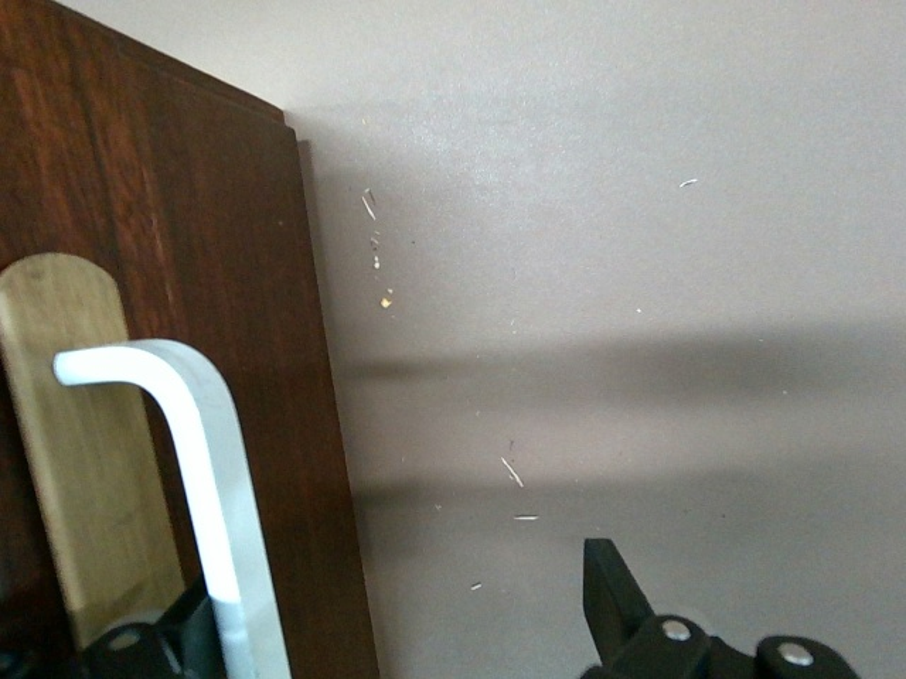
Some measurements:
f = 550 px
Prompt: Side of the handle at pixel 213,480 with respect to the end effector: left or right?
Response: Left.

